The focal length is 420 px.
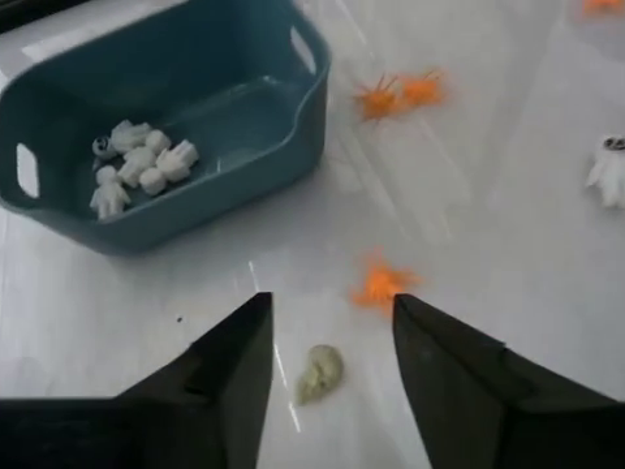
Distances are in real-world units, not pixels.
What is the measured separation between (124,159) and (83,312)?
9.0 centimetres

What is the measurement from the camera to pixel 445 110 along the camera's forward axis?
232 millimetres

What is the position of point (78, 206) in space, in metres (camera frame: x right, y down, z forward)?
(-0.125, -0.015, 0.220)

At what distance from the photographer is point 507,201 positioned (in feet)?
0.652

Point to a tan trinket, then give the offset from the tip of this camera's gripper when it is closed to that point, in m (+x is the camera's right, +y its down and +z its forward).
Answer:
(320, 373), offset (-0.003, 0.034, 0.055)

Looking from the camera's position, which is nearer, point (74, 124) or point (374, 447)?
point (374, 447)

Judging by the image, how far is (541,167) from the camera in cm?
20.5

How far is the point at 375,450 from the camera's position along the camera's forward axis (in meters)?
0.155

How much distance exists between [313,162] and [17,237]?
17.4cm

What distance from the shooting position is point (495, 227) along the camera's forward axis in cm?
19.3

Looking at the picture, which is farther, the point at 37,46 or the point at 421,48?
the point at 37,46

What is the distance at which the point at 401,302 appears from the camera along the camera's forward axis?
10.1cm

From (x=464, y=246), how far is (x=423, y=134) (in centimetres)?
6.9

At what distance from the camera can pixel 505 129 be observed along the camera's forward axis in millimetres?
220

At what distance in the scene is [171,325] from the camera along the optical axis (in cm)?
19.1

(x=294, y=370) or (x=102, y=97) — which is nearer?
(x=294, y=370)

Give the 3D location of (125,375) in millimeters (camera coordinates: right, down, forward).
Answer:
(-83, 63, 182)

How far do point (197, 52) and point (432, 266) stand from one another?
0.172 metres
